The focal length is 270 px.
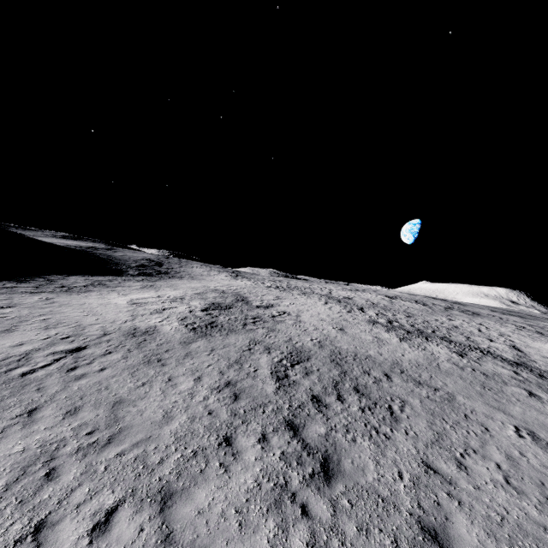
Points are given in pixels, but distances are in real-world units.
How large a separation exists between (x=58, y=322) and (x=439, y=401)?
2011 centimetres

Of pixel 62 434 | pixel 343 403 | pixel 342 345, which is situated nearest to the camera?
pixel 62 434

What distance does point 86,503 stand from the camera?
18.6 ft

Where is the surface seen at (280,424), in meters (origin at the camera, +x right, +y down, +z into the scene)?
(0.21, 4.90, 8.94)

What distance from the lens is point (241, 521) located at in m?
5.71

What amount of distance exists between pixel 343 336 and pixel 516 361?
11.3 meters

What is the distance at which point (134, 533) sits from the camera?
17.1 feet

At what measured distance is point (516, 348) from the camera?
72.3 ft

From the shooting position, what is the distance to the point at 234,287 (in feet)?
148

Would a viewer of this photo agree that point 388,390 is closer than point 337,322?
Yes

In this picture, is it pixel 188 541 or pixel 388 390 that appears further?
pixel 388 390

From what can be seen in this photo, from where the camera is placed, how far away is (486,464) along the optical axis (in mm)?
8156

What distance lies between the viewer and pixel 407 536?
578 centimetres

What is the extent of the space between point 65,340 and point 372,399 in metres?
14.4

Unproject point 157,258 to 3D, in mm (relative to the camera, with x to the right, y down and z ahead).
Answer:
(-32763, -4473, 77375)

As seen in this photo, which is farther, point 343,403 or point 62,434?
point 343,403

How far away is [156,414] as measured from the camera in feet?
28.4

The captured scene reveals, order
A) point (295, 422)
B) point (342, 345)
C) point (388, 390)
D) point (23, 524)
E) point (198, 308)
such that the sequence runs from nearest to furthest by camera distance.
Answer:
point (23, 524), point (295, 422), point (388, 390), point (342, 345), point (198, 308)

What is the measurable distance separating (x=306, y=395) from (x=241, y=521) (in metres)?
5.63

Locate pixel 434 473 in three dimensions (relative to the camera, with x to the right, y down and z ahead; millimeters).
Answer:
(4459, 5529, 7609)

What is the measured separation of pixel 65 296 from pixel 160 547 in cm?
2446

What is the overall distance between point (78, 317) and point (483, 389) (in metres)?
23.1

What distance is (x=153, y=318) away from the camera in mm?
18672
